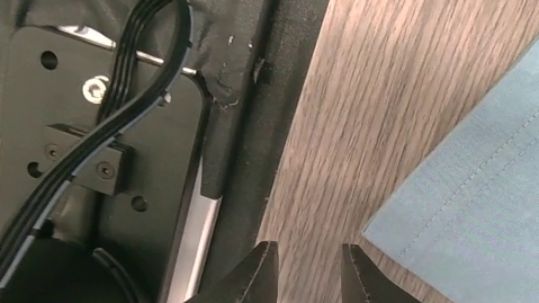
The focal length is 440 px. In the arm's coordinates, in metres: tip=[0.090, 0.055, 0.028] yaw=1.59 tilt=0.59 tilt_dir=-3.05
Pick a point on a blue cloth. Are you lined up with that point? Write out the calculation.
Blue cloth: at (536, 214)
Going straight down, the gripper lands at: (309, 233)
Gap right in the picture ≈ 0.083 m
Gap up in the picture ≈ 0.010 m
Picture right, in the arm's axes = (cos(yaw), sin(yaw)) = (cos(1.59), sin(1.59)) = (-0.019, 1.000)
Picture up, in the arm's axes = (-sin(yaw), cos(yaw)) = (-1.000, -0.019)
Move = gap right × picture right + gap up × picture up = 0.083 × (-0.019, 1.000) + 0.010 × (-1.000, -0.019) = (-0.012, 0.083) m
Target = tip + move = (0.090, 0.055) + (-0.012, 0.083) = (0.078, 0.138) m
Length of the move = √((-0.012)² + 0.083²) = 0.084 m
Lined up (within 0.02 m)? 0.084 ≥ 0.02, so no
